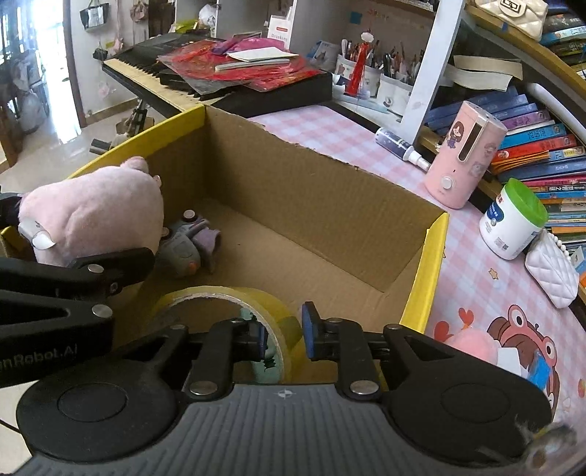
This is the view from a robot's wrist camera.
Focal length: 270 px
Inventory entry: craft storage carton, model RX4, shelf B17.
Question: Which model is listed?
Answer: The listed model is RX4.

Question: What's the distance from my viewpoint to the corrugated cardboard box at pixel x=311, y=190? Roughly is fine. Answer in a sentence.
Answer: The z-distance from the camera to the corrugated cardboard box at pixel x=311, y=190 is 24 cm.

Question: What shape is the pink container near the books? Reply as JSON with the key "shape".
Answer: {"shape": "cylindrical"}

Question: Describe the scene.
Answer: A black gripper reaches over an open box with yellow edges and a brown inside, which holds a roll of tape and a grey object. The box sits on a table with a checked, cartoon-printed cover. Around it are a keyboard instrument, pots of pens and brushes, a pink cylindrical container and shelves of books.

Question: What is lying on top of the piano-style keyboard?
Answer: A red plastic package and some papers are lying on top of the keyboard.

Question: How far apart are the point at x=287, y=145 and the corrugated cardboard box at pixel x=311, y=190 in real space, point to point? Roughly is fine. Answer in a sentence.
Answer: distance from the point at x=287, y=145 to the corrugated cardboard box at pixel x=311, y=190 is roughly 5 cm

